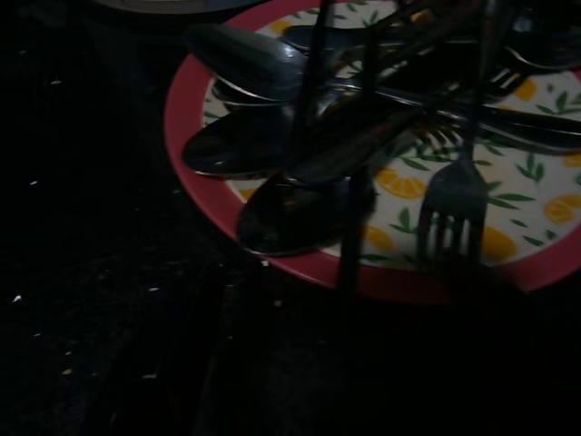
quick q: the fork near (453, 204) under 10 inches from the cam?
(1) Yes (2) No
(1) Yes
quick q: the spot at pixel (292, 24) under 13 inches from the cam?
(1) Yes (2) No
(1) Yes
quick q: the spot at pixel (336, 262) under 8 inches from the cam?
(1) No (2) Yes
(2) Yes
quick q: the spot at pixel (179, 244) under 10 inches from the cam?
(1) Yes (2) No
(1) Yes
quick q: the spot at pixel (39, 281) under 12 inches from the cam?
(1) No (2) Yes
(2) Yes
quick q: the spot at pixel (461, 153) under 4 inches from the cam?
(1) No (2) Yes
(1) No
